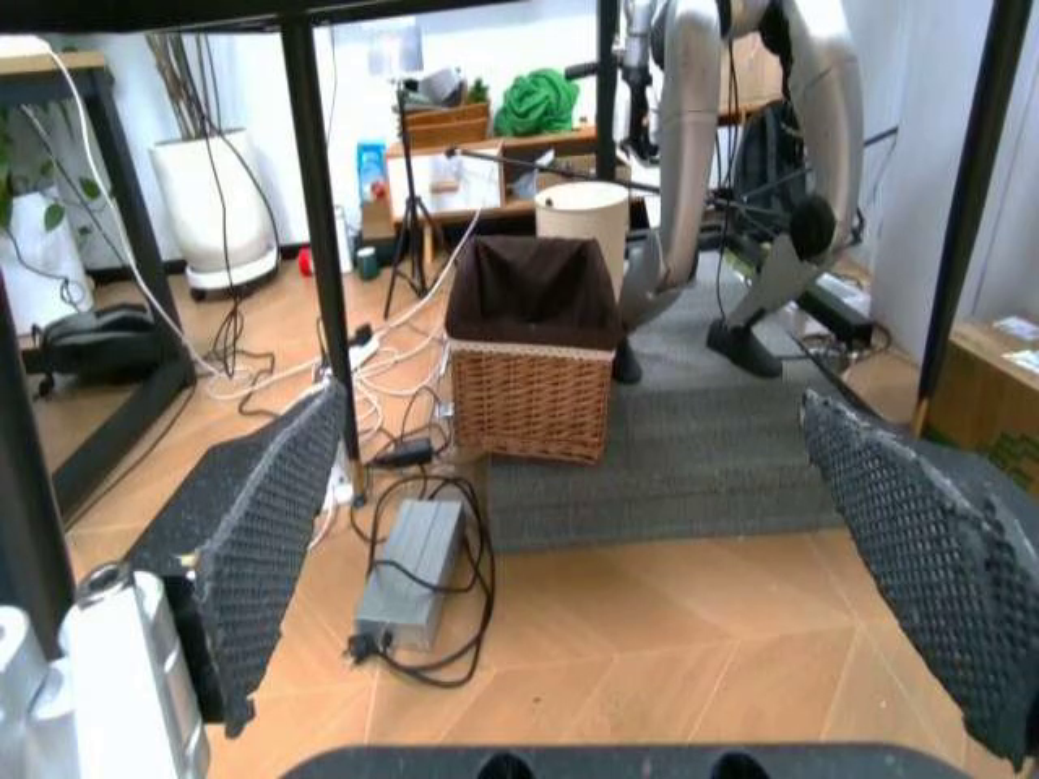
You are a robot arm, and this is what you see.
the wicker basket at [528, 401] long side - 288 millimeters.
